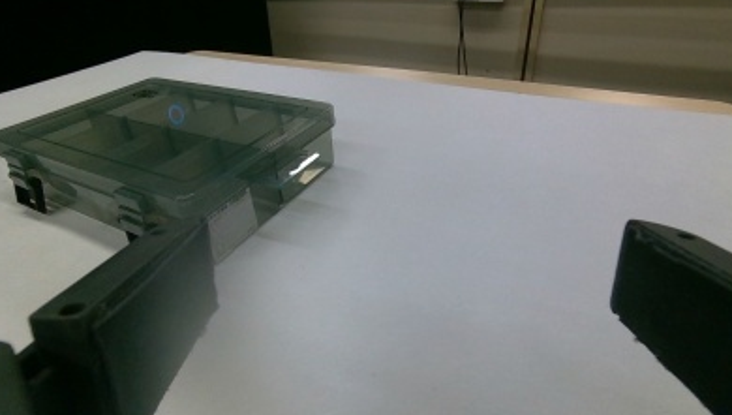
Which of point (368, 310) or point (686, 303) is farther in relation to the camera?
point (368, 310)

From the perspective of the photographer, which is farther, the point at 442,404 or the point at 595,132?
the point at 595,132

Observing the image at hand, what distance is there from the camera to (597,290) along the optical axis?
0.190 m

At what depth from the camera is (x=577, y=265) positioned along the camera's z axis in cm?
20.4

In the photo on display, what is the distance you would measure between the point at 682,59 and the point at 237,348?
62.50 inches

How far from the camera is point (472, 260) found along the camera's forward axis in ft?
0.698

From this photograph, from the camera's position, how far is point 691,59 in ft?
4.060

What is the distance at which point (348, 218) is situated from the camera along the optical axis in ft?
0.822

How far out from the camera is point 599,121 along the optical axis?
1.113 feet

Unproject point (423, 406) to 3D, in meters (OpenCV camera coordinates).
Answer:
(0.021, 0.074, 0.151)

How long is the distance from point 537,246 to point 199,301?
0.183 meters

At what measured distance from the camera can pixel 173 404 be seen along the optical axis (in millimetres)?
159

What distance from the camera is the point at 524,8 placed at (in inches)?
52.99

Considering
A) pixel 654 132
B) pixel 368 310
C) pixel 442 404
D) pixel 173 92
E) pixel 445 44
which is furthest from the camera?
pixel 445 44

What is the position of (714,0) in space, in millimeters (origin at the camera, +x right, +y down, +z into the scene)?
(1007, -597, 1146)

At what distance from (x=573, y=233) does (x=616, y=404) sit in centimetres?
10.0

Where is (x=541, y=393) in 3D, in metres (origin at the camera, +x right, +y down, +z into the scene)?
(0.066, 0.070, 0.152)

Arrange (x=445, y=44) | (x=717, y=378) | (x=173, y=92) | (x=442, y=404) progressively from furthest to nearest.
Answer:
(x=445, y=44) → (x=173, y=92) → (x=442, y=404) → (x=717, y=378)

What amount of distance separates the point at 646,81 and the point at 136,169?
1.573 metres

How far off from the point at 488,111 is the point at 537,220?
164 millimetres

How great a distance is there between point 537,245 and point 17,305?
0.890ft

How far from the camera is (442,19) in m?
1.463
